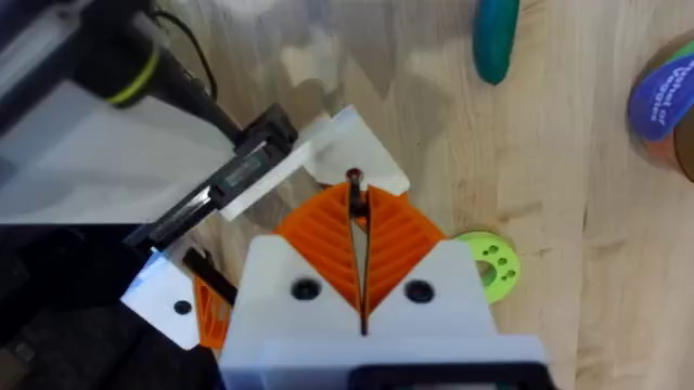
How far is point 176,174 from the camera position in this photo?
0.171 metres

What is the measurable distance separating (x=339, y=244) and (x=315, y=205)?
0.023m

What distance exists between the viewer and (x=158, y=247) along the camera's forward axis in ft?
0.713

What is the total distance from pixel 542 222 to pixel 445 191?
0.111m

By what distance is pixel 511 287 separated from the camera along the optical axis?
0.429 metres

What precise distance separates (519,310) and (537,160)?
18.6 cm

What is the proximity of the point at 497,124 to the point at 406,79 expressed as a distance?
3.85 inches

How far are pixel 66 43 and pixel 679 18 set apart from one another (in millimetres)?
441

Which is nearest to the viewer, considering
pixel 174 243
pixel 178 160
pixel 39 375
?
pixel 178 160

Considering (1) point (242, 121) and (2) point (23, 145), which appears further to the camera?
(1) point (242, 121)

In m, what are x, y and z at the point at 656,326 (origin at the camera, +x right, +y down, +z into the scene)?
(0.361, 0.164, 0.470)

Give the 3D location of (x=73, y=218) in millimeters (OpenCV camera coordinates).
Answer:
(-104, 11, 147)

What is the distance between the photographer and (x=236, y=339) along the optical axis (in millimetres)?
123

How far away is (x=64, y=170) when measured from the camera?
12.2 cm

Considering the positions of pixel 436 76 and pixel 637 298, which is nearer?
pixel 436 76

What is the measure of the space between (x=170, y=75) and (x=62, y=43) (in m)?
0.123

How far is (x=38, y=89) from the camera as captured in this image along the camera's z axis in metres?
0.078

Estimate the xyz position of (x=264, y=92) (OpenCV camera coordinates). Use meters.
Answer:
(-0.082, -0.091, 0.371)

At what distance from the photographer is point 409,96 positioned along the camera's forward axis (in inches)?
14.56

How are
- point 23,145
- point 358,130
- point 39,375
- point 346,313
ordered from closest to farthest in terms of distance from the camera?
point 23,145, point 346,313, point 358,130, point 39,375

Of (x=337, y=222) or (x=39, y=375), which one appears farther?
(x=39, y=375)

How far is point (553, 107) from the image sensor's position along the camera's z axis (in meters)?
0.370

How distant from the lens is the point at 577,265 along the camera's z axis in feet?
1.440
